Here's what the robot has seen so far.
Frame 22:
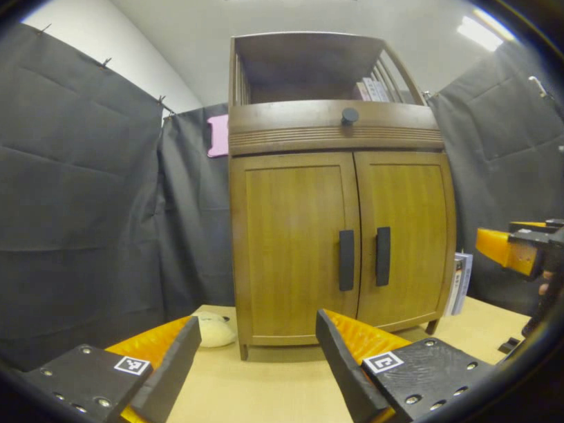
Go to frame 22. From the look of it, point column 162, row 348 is 82 millimeters from the camera.
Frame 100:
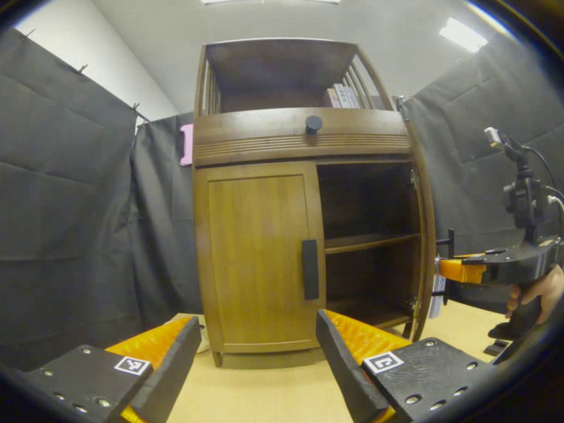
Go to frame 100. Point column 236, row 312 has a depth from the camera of 325 millimeters.
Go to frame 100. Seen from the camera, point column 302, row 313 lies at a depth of 336 millimeters.
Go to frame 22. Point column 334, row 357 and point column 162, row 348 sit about 88 millimeters from each other.
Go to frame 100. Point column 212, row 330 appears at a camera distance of 315 millimeters.
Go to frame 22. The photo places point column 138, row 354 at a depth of 69 millimeters.
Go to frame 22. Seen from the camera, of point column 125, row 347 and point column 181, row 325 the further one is point column 181, row 325.
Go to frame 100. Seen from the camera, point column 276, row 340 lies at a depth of 327 millimeters.
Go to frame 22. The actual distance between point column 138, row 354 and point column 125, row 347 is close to 10 millimeters.
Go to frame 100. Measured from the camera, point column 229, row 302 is 325 millimeters away.
